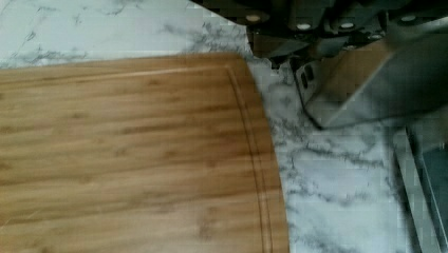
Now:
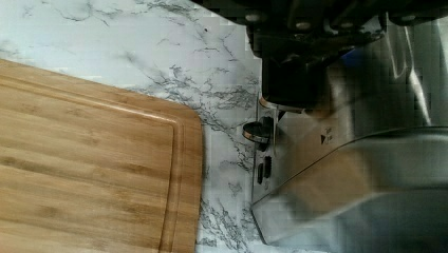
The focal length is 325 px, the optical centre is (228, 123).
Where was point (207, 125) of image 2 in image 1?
[248, 62]
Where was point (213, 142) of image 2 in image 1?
[258, 73]
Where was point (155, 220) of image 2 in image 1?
[241, 138]
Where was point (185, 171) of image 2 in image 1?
[247, 99]
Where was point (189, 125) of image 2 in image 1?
[237, 66]
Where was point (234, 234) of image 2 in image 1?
[296, 133]
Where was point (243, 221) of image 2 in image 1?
[300, 122]
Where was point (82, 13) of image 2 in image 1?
[117, 5]
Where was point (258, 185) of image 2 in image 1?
[305, 90]
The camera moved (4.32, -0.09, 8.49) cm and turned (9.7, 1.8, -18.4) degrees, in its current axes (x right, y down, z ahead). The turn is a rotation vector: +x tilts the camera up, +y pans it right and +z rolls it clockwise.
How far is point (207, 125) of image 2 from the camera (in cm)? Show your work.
Same point in image 1: (248, 62)
Lens distortion: small
With the camera's turn undone = (248, 62) rotated by (-9.7, -1.8, 18.4) degrees = (247, 124)
Disparity in x = 247 - 207 = 40 px
Pixels from centre = 247 - 228 = 19 px
Depth = (focal length * move right - pixels from centre * move ahead) / disparity = (325 * 4.32 - 19 * 8.49) / 40 = (1404 - 161.31) / 40 = 1242.69 / 40 = 31.1 cm
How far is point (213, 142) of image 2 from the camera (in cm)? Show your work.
Same point in image 1: (258, 73)
Lens distortion: small
With the camera's turn undone = (258, 73) rotated by (-9.7, -1.8, 18.4) degrees = (253, 138)
Disparity in x = 253 - 213 = 40 px
Pixels from centre = 253 - 228 = 25 px
Depth = (focal length * move right - pixels from centre * move ahead) / disparity = (325 * 4.32 - 25 * 8.49) / 40 = (1404 - 212.25) / 40 = 1191.75 / 40 = 29.8 cm
